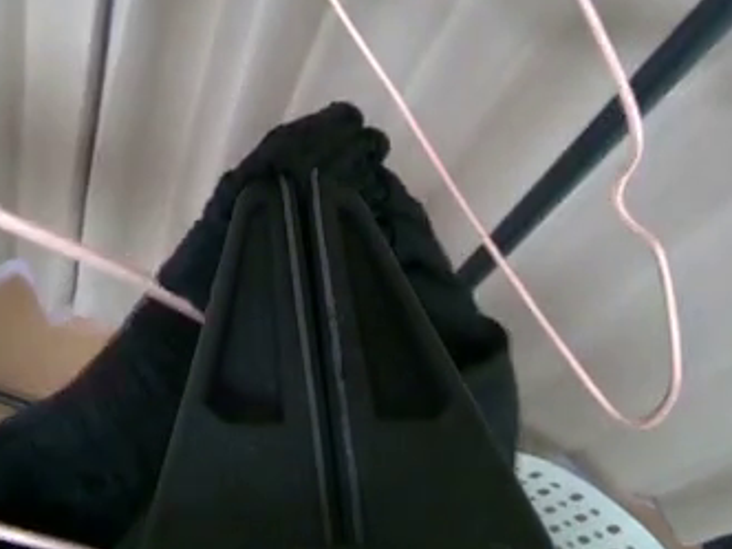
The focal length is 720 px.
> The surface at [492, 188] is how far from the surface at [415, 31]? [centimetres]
25.4 cm.
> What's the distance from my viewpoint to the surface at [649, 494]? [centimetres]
139.1 cm.
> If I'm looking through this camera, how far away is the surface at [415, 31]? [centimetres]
73.1 cm.
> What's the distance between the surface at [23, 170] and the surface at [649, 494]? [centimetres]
121.9 cm.
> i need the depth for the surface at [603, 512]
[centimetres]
111.4 cm.
